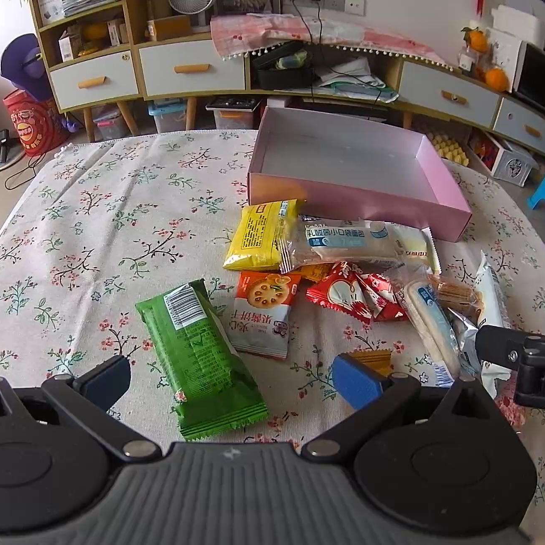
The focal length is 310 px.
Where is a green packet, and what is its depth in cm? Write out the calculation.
Location: (216, 392)
Endpoints: (165, 373), (233, 347)
Span in the image = √((233 - 165)² + (373 - 347)²) = 73 px
Physical span ≈ 4.4 cm
Depth = focal length · physical span / span in the image = 310 · 4.4 / 73 = 18.7 cm
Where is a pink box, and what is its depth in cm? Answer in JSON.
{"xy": [351, 167], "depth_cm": 38.0}
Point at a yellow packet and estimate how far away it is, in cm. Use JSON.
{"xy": [253, 248], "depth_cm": 26.0}
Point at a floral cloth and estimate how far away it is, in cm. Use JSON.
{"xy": [115, 224], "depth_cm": 32.2}
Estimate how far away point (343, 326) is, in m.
0.239
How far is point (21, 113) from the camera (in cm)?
101.6
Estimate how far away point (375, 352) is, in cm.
21.3
